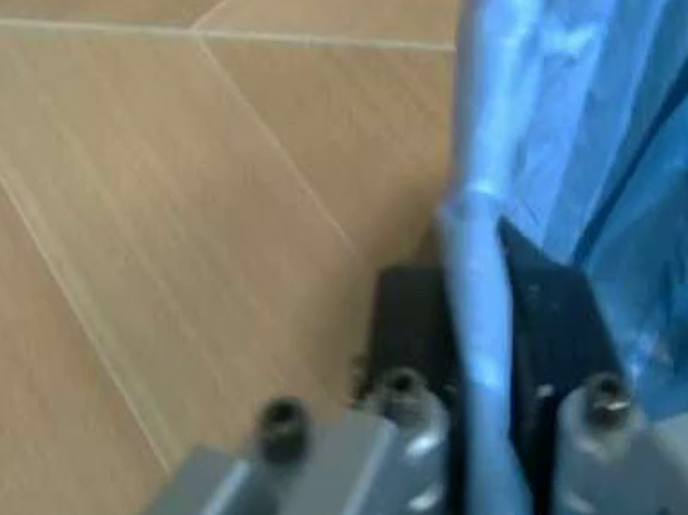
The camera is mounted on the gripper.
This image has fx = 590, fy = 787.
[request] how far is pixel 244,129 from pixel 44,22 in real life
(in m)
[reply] approximately 0.145 m
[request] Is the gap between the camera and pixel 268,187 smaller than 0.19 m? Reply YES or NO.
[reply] NO
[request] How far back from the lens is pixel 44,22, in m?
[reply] approximately 0.406 m
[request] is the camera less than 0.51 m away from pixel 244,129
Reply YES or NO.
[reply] YES
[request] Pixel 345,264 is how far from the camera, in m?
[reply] approximately 0.337 m
